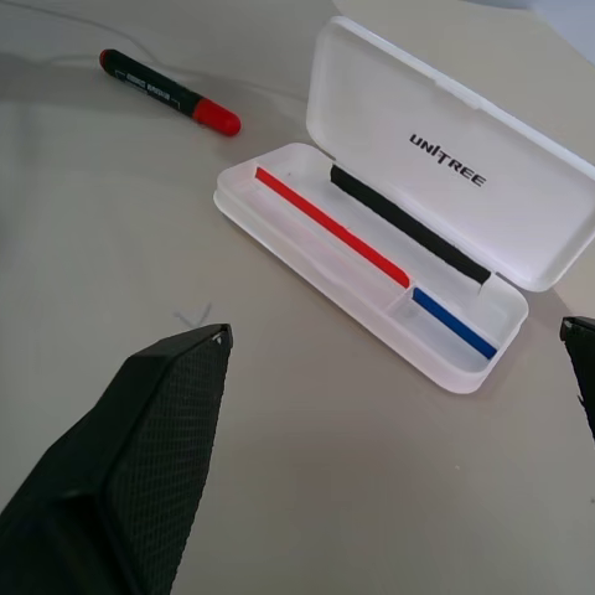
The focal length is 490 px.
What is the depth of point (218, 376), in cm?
9.5
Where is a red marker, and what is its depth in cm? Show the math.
Pixel: (167, 89)
Opposite edges: (100, 56), (239, 130)
Span in pixels = √((239 − 100)² + (130 − 56)²) = 157 px
Actual span ≈ 12.0 cm
Distance = focal length × actual span ÷ span in pixels = 490 × 12.0 ÷ 157 = 37.5 cm
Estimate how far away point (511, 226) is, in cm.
27.2
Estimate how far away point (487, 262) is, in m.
0.29
